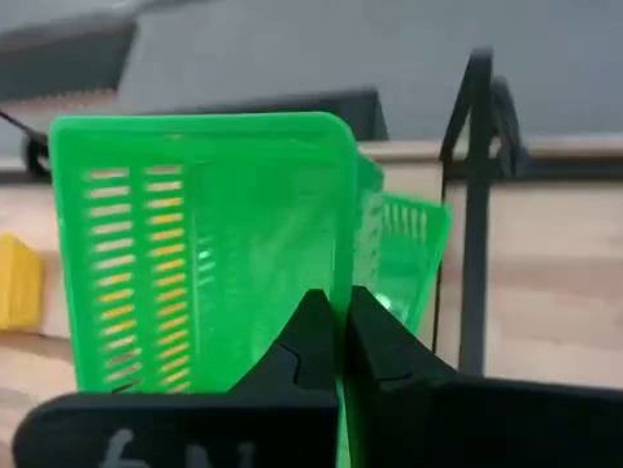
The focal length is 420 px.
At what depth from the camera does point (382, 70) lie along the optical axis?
151.1cm

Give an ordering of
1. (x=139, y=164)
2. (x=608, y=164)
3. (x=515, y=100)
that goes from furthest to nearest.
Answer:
1. (x=515, y=100)
2. (x=608, y=164)
3. (x=139, y=164)

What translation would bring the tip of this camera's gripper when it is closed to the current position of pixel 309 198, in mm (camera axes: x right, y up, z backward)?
(-4, 32, -46)

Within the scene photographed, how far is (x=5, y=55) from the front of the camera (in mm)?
2311

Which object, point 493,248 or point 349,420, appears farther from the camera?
point 493,248

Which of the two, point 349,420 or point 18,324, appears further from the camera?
point 18,324

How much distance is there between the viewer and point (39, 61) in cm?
218.6

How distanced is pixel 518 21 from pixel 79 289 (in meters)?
1.658

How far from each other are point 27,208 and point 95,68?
1773mm

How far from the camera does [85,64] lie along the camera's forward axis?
6.738 ft

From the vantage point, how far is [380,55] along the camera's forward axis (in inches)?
60.42

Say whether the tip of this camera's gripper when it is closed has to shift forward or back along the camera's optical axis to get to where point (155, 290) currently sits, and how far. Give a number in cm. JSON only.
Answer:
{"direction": "forward", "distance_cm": 5.6}

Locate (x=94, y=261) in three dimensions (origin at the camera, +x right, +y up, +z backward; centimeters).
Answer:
(-7.9, -1.0, -14.6)

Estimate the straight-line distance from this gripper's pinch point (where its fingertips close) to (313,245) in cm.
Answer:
5.2

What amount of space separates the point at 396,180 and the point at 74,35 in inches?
96.59

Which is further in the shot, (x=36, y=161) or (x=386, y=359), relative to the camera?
(x=36, y=161)

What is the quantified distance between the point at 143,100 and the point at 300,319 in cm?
199.5

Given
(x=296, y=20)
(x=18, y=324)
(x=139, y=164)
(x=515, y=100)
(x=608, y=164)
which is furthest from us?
(x=296, y=20)

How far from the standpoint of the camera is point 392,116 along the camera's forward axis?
56.55 inches

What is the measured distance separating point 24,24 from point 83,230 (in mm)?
3017

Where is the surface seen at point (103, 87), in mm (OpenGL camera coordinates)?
(-998, 699, -1943)

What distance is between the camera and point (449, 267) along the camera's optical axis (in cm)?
35.3

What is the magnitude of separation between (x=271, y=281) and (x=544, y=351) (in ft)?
0.890

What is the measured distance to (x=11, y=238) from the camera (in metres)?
0.488

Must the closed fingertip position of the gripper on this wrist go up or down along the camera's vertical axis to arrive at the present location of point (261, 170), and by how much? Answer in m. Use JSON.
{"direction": "up", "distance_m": 0.042}

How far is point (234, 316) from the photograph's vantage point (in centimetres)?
17.6

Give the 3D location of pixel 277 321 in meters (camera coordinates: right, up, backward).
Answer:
(-0.014, -0.036, -0.170)
